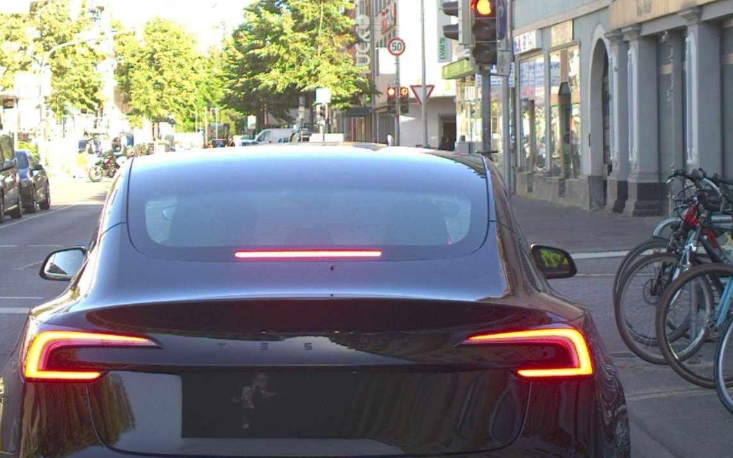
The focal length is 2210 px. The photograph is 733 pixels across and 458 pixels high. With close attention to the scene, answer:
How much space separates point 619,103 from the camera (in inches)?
1696

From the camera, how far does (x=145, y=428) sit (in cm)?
585

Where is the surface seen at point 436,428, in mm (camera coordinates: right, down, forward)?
(180, 510, 5726)

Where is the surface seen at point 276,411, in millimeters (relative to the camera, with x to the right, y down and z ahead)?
(-235, 471, 5753)

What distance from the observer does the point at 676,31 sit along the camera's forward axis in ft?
119

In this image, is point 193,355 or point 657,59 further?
point 657,59

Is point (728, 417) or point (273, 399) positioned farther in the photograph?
point (728, 417)

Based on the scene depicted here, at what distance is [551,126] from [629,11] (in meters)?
11.8

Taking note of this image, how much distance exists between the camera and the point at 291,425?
5778 millimetres

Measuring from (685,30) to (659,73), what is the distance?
2.32 m

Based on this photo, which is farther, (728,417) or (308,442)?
(728,417)

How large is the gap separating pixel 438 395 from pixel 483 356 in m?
0.18

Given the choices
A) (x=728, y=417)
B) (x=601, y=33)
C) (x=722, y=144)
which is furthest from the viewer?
(x=601, y=33)

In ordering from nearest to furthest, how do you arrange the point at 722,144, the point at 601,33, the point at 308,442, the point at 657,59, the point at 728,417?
the point at 308,442, the point at 728,417, the point at 722,144, the point at 657,59, the point at 601,33

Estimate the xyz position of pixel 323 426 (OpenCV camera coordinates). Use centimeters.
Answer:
(-11, 51, 577)

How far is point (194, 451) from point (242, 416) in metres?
0.16

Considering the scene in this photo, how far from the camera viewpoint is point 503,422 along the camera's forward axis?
5.80m

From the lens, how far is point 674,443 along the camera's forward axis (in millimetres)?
10886

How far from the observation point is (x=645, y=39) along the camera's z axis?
39014mm

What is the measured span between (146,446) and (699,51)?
98.9 feet

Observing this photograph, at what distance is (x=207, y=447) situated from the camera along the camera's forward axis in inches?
225

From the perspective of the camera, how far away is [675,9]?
35372mm

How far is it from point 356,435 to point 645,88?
33.8m
